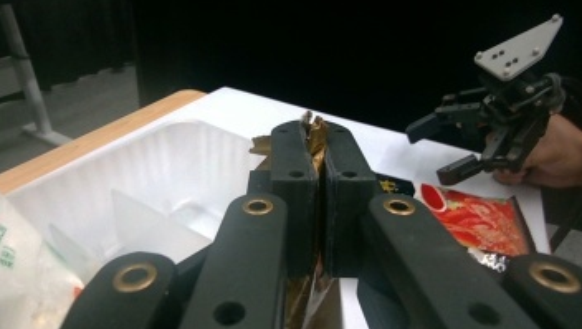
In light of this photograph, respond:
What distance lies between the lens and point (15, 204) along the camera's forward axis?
0.230m

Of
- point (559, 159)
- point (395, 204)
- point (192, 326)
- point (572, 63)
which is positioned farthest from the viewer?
point (572, 63)

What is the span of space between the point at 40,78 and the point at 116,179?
2218 millimetres

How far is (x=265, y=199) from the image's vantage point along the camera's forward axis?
0.078 metres

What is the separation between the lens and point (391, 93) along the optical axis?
3.547 feet

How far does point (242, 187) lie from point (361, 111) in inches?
34.64

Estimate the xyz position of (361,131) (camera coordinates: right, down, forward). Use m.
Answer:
(0.107, -0.051, 0.551)

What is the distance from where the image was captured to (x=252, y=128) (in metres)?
0.540

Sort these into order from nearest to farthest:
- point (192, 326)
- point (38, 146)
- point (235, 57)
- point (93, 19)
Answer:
point (192, 326) < point (235, 57) < point (38, 146) < point (93, 19)

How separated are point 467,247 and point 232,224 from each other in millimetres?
283

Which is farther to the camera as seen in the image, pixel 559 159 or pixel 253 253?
pixel 559 159

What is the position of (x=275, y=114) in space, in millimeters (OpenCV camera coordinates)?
(-26, -81, 584)

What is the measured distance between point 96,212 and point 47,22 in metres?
2.203

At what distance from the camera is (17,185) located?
40.3 centimetres

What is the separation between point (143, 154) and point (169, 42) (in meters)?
1.192

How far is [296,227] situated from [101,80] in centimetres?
263.9

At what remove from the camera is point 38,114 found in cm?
158.3

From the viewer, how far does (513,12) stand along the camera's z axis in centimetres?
85.7

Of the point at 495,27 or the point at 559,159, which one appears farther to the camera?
the point at 495,27

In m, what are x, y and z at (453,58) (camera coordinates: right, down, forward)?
(0.434, -0.283, 0.959)

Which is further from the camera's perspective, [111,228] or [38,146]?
[38,146]

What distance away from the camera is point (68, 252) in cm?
24.1

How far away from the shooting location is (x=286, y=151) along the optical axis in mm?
98
